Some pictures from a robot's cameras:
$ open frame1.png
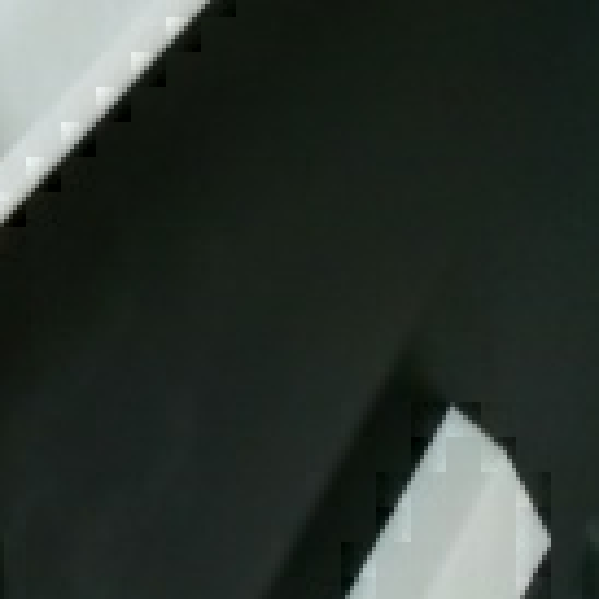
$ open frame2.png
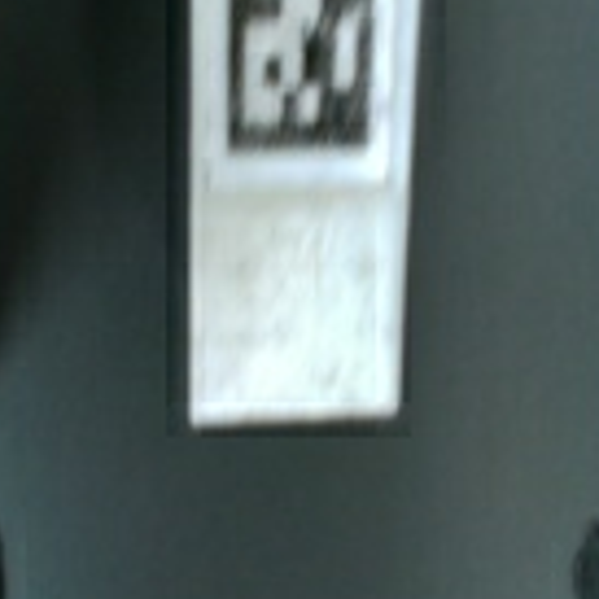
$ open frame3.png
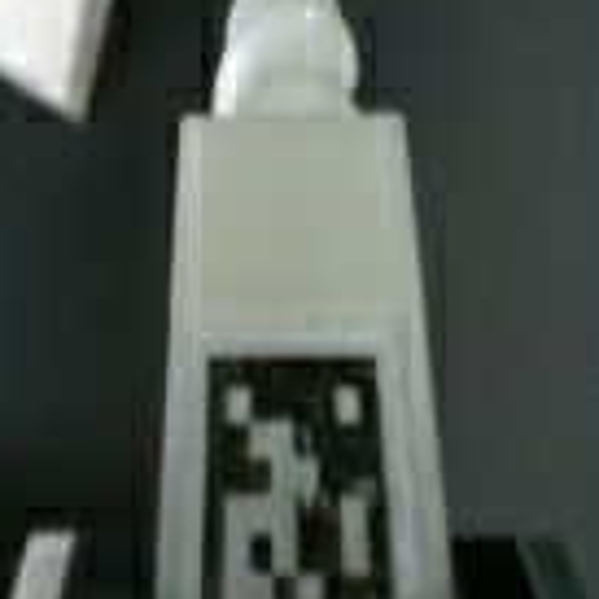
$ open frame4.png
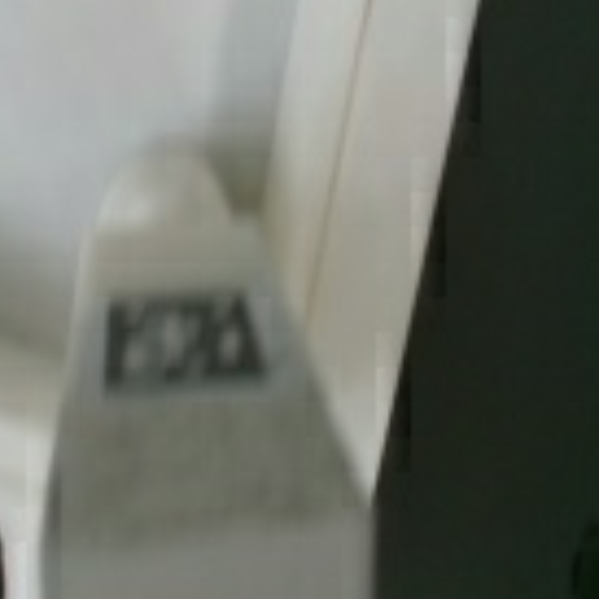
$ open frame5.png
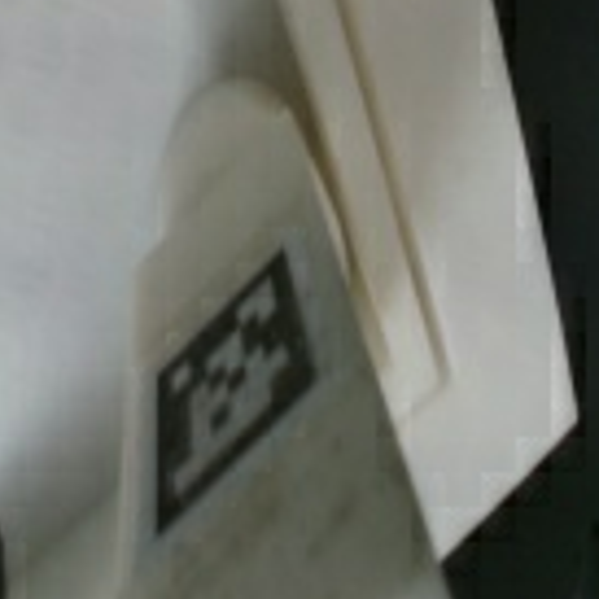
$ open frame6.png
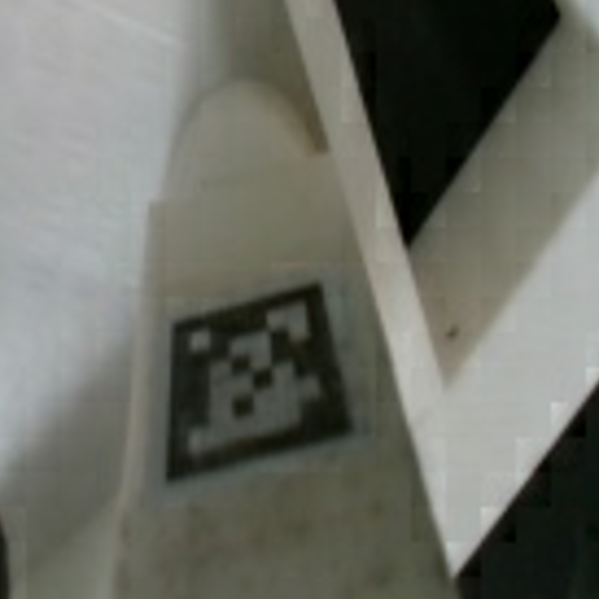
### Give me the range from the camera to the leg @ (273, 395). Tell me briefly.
I'd estimate 8.2 cm.

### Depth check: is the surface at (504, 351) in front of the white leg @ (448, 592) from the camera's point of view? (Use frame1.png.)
No.

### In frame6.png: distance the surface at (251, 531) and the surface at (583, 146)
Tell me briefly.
About 7.9 cm, straight-line.

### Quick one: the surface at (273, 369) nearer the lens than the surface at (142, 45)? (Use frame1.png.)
No.

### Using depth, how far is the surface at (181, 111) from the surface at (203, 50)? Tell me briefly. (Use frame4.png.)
My estimate is 0.9 cm.

